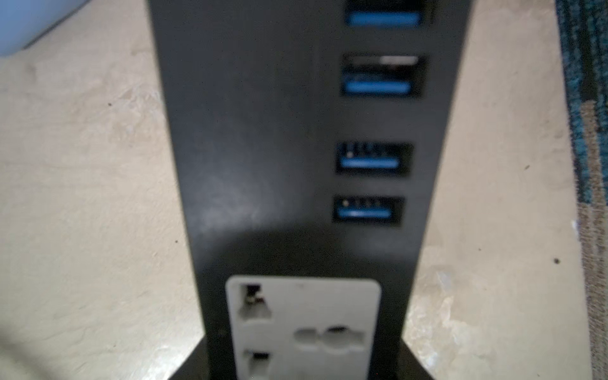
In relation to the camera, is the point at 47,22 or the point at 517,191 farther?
the point at 517,191

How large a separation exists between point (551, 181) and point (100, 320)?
0.777 feet

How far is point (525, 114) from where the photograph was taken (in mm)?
110

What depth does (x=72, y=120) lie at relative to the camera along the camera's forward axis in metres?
0.098

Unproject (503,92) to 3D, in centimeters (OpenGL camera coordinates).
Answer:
(10.3, 4.5, -10.9)

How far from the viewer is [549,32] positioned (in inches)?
4.28

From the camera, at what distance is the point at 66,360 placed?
10.2 cm

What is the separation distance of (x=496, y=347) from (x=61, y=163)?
234 mm

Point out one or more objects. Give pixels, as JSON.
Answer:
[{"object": "black power strip", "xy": [263, 131]}]

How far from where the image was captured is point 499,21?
107 mm

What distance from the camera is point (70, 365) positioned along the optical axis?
103 mm

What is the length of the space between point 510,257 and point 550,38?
0.350 feet

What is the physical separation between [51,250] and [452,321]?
20.0 centimetres

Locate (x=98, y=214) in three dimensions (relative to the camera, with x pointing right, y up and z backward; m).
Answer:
(-0.095, -0.012, -0.101)

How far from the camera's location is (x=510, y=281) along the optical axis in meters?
0.113

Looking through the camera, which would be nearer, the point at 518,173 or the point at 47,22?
the point at 47,22

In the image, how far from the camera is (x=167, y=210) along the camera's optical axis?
0.102m
